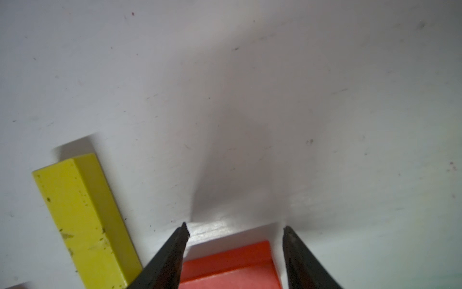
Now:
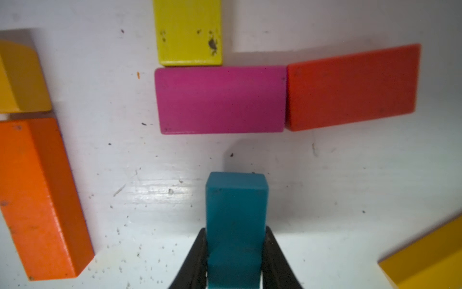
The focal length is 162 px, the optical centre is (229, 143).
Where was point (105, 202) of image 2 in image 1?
out of view
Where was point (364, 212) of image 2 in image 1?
out of view
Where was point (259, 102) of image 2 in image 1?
out of view
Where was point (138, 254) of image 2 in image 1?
out of view
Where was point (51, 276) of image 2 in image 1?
out of view
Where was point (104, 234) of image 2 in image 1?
out of view
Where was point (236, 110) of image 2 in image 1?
out of view
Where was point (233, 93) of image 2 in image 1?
out of view
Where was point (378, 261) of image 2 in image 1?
out of view
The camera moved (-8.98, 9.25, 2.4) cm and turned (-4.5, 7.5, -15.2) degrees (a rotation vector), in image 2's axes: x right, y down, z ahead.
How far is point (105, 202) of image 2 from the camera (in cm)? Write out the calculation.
Match in image 1: out of view, so can't triangulate
Depth by eye ≈ 9.9 cm
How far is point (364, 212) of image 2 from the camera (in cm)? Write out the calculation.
Match in image 1: out of view, so can't triangulate
Depth by eye ≈ 10.3 cm
